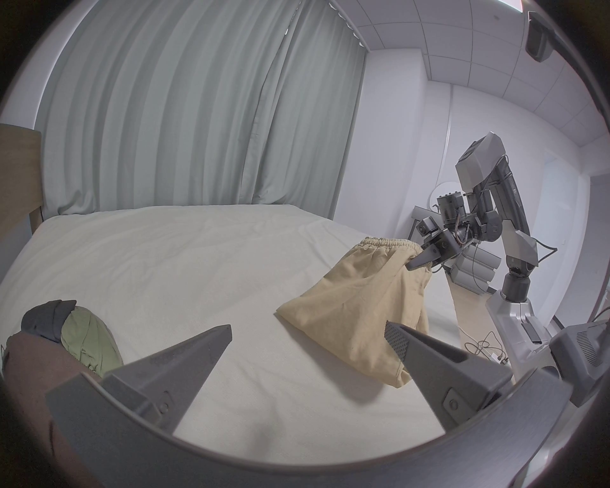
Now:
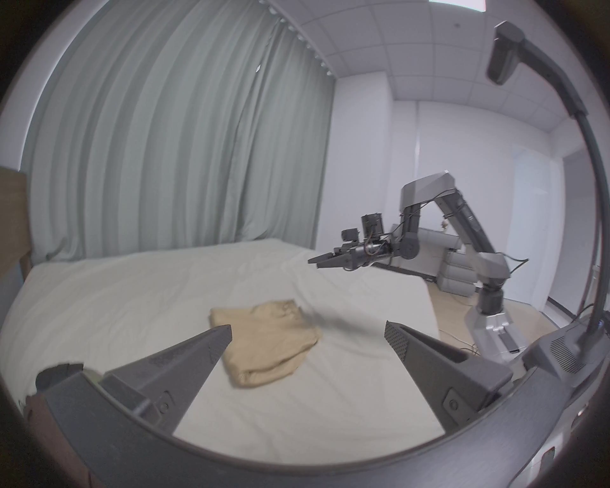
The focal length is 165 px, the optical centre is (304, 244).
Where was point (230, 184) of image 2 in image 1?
[252, 144]
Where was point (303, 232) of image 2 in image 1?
[322, 202]
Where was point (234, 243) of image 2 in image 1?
[251, 205]
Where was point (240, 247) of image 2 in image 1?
[256, 208]
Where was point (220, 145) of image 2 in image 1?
[244, 103]
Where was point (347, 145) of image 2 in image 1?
[375, 118]
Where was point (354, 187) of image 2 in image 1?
[378, 163]
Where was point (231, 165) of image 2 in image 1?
[254, 125]
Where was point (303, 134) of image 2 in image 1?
[330, 102]
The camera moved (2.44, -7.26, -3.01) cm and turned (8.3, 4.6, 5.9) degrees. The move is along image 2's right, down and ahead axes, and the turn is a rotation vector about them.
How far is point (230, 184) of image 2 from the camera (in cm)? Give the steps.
Same point in image 1: (252, 144)
Lens distortion: too large to triangulate
Depth ≈ 118.5 cm
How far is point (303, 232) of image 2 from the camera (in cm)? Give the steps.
Same point in image 1: (322, 202)
Lens distortion: small
Corrected for the turn = (322, 202) rotated by (-8.3, -4.6, -5.9) degrees = (305, 226)
Disparity in y = 226 - 232 = -6 px, too small to triangulate
Depth ≈ 213.9 cm
